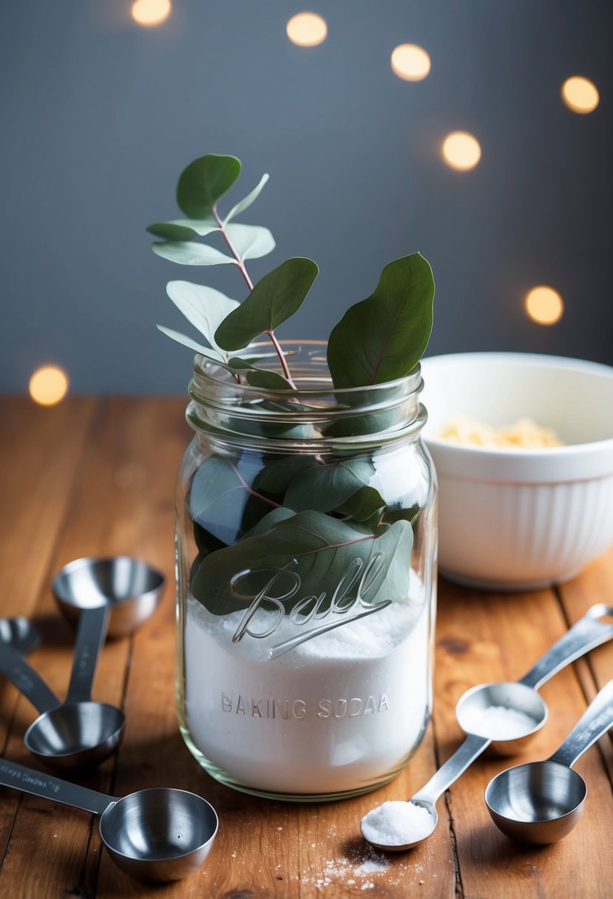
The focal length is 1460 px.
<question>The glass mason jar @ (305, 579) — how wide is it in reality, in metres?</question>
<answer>0.095 m</answer>
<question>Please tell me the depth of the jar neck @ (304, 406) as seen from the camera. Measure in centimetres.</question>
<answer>52.0 cm</answer>
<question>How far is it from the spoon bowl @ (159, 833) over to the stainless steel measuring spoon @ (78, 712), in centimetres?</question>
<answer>8.9 cm</answer>
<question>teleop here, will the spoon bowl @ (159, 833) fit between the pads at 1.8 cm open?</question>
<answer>No</answer>
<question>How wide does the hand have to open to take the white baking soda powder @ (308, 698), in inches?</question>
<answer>3.6 in</answer>
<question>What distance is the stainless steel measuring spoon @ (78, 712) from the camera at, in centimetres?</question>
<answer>60.2 cm</answer>
